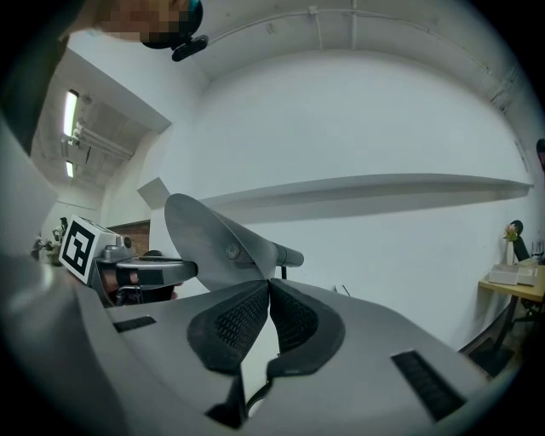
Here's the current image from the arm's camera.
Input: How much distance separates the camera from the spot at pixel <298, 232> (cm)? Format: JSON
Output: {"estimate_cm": 68.0}
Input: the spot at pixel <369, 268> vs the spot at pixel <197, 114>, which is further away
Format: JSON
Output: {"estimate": "spot at pixel <197, 114>"}
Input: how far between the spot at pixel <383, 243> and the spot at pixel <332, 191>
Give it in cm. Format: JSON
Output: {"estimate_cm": 39.2}
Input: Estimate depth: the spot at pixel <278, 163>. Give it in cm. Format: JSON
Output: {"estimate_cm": 60.1}
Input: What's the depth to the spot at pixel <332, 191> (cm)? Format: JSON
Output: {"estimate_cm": 66.4}
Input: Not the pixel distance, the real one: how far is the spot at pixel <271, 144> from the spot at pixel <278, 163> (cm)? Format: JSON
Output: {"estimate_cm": 13.0}
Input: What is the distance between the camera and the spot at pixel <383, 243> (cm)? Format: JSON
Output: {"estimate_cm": 54.2}
